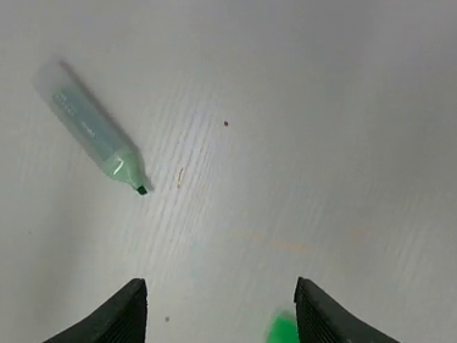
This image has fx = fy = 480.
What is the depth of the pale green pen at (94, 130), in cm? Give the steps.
Real size ≈ 10.6 cm
Opposite edges: (42, 67), (146, 193)
Apparent size = √((146 - 42)² + (193 - 67)²) = 163 px
Depth = focal length · real size / apparent size = 480 · 10.6 / 163 = 31.2 cm
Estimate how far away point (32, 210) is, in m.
0.34
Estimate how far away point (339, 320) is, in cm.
10.7
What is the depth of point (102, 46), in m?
0.30
